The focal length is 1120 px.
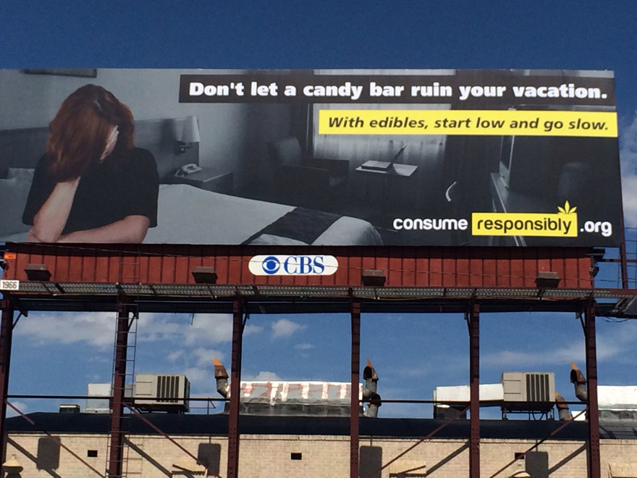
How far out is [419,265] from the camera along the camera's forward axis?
45647 mm

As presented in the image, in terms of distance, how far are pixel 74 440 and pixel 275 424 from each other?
892cm

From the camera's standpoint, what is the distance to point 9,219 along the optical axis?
46652 millimetres

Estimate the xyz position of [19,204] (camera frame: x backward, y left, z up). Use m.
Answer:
(-46.87, 12.54, 1.44)

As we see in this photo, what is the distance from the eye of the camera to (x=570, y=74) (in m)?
47.0

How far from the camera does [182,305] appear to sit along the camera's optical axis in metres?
49.0

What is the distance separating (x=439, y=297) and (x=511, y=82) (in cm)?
970

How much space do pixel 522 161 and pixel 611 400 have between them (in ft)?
53.0

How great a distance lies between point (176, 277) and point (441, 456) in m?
12.9

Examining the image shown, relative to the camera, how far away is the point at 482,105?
46755 mm

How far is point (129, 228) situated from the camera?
4637cm

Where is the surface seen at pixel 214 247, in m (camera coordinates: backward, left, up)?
(-46.13, 4.29, -0.34)

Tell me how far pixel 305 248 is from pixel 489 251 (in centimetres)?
755

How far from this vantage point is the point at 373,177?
46.3 metres

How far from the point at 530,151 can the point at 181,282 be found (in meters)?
15.4

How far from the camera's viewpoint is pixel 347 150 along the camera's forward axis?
46.7 meters

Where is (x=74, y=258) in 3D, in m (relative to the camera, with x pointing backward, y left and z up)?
(-46.45, 10.16, -0.80)

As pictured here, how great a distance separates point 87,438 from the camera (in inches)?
1804
